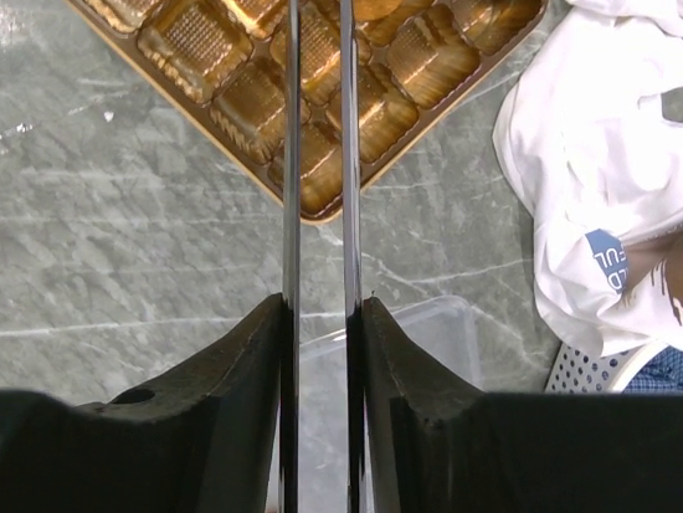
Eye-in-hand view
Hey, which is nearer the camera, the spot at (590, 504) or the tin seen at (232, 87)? The spot at (590, 504)
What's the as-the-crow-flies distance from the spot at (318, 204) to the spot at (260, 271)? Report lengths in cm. 8.4 cm
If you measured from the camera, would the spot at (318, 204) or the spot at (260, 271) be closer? The spot at (318, 204)
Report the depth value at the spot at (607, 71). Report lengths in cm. 31.2 cm
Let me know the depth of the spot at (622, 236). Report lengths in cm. 37.1 cm
